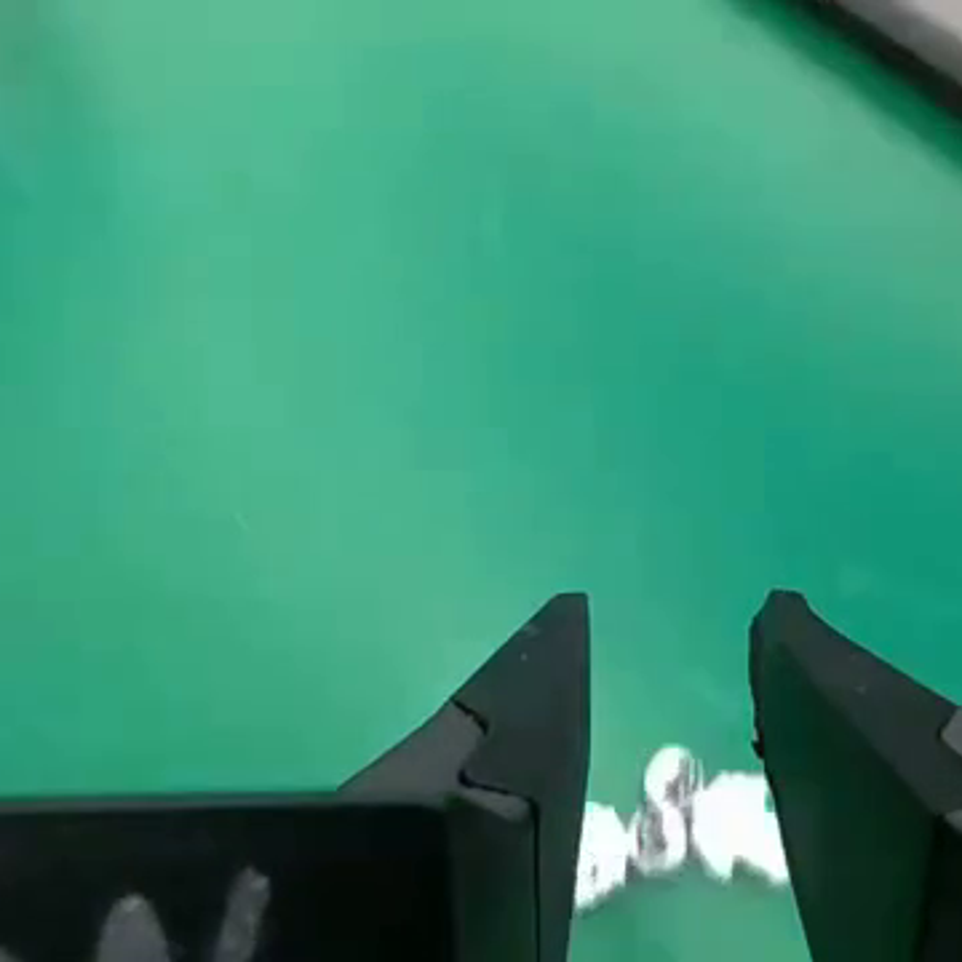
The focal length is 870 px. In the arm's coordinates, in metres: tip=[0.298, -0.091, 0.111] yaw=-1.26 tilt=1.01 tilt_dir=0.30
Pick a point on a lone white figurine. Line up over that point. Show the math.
Lone white figurine: pixel (674, 821)
Where the gripper would land: (642, 849)
Offset right in the image ~ 0.007 m
Offset up in the image ~ 0.006 m
Image right, in the arm's axes = (cos(yaw), sin(yaw)) = (cos(-1.26), sin(-1.26)) = (0.306, -0.952)
Image up, in the arm's axes = (-sin(yaw), cos(yaw)) = (0.952, 0.306)
Move = offset right * image right + offset up * image up = 0.007 * (0.306, -0.952) + 0.006 * (0.952, 0.306) = (0.008, -0.005) m
Goal = tip + move = (0.298, -0.091) + (0.008, -0.005) = (0.306, -0.096) m
Distance to move = sqrt(0.008**2 + (-0.005)**2) = 0.009 m
Lined up before moving (within 0.02 m)? 0.009 < 0.02, so yes
